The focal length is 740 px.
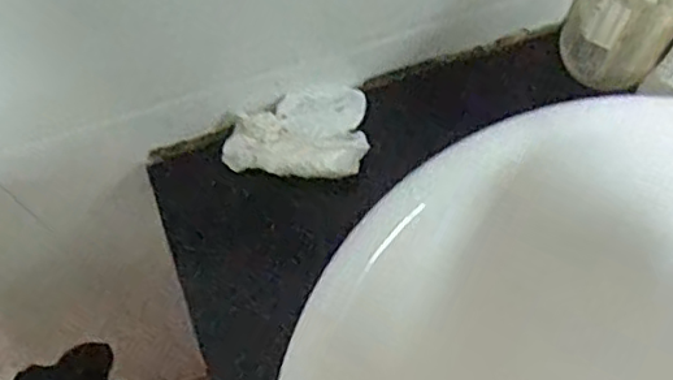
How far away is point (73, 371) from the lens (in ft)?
2.120

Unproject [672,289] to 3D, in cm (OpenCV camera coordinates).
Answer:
(23.8, 7.1, 51.9)

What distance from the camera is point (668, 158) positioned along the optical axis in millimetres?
493

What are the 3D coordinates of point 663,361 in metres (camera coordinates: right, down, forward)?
(0.235, 0.124, 0.523)

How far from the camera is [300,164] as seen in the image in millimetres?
504

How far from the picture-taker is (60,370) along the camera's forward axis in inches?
25.46

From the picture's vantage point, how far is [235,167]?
1.701 feet

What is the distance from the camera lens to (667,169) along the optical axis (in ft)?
1.628

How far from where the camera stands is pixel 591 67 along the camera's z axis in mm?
526

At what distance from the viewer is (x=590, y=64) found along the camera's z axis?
0.524 metres

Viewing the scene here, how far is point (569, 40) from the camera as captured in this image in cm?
52.9
